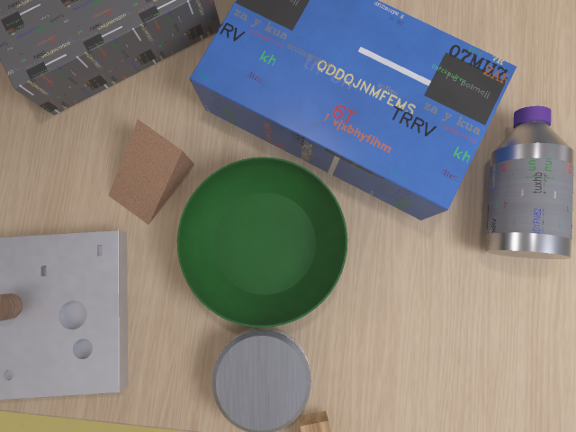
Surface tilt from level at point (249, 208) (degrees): 0
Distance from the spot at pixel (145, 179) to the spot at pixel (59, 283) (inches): 5
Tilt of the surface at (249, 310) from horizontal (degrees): 55
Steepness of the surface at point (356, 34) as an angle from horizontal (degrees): 0
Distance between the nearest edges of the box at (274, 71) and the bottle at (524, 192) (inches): 1
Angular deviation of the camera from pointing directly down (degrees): 8
